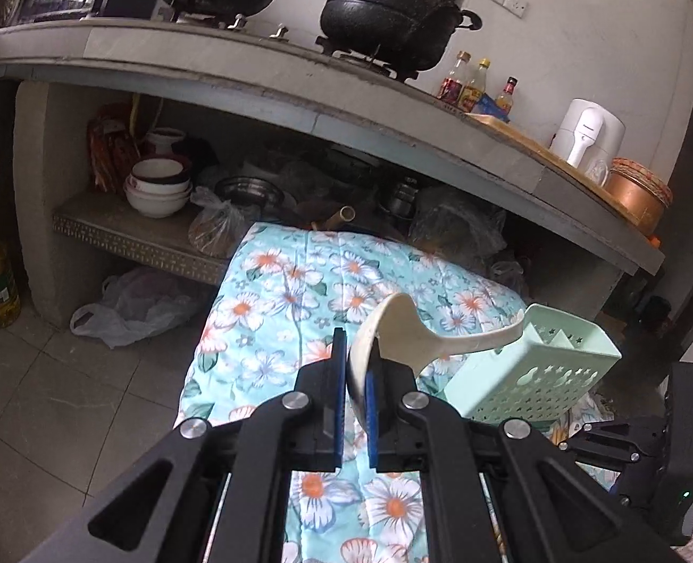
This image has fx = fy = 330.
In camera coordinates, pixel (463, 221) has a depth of 65.8 cm.
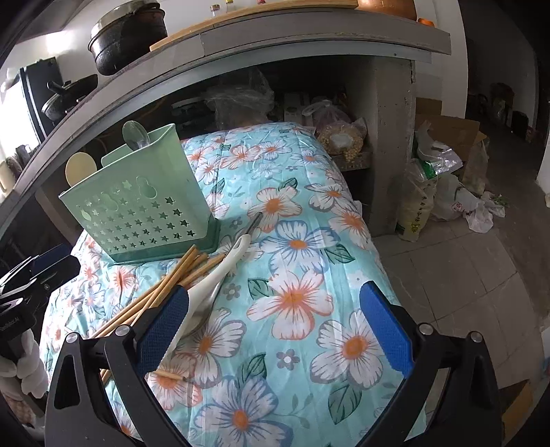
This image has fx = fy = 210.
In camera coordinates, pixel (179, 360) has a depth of 15.0 cm.
